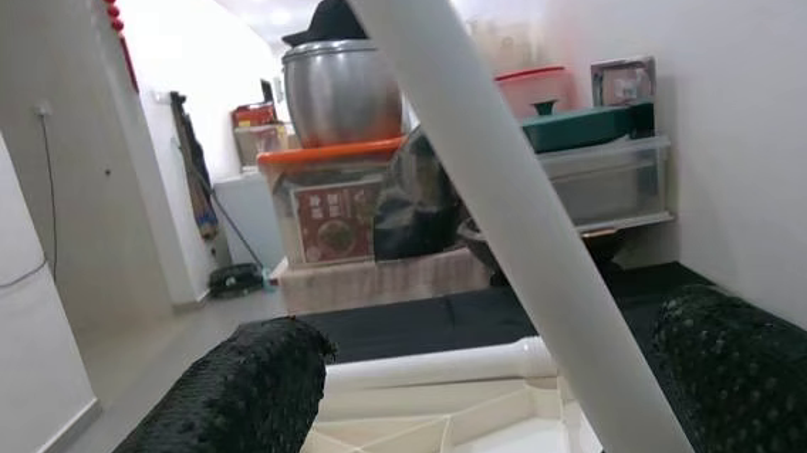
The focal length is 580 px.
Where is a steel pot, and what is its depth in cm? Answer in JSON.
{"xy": [338, 83], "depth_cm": 110.5}
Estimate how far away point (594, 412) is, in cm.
19.0
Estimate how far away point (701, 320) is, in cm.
8.6
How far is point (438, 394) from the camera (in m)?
0.612
